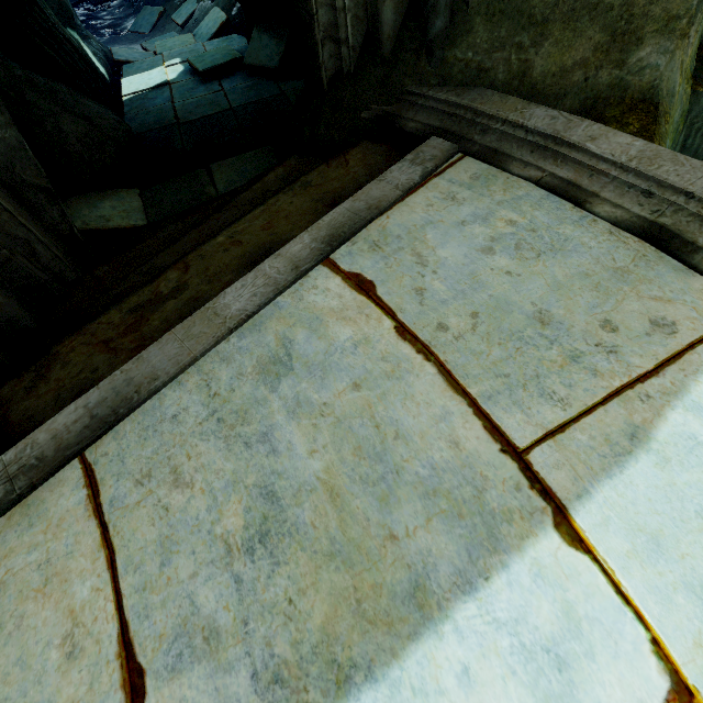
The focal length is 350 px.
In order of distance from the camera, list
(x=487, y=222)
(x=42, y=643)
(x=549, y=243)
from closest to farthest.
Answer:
(x=42, y=643) → (x=549, y=243) → (x=487, y=222)

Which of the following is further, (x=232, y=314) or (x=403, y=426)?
(x=232, y=314)

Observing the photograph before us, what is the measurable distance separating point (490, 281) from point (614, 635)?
136 cm

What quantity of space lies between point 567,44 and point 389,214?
1.54 metres

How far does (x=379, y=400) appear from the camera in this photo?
4.79ft

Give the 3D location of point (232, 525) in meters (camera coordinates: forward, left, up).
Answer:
(1.27, 0.43, -0.63)

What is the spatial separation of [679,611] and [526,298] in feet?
3.90

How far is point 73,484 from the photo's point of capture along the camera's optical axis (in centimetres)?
141

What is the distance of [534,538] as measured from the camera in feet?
3.75

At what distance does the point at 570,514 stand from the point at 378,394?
77 centimetres

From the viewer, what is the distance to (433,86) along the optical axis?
2467 mm

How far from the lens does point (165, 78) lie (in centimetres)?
605

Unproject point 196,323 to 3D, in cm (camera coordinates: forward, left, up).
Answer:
(175, 77, 14)

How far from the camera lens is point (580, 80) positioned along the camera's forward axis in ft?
7.30

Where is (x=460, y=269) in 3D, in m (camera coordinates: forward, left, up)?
(1.79, -0.56, 0.42)

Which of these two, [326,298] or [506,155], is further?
[506,155]

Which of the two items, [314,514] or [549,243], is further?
[549,243]

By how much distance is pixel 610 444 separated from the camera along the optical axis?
4.16 feet

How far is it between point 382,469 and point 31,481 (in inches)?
55.1

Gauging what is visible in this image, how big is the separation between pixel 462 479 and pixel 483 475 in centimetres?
8

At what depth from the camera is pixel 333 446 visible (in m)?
1.38

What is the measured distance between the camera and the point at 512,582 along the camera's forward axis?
1088 millimetres

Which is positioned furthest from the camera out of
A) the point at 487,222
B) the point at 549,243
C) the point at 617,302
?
the point at 487,222
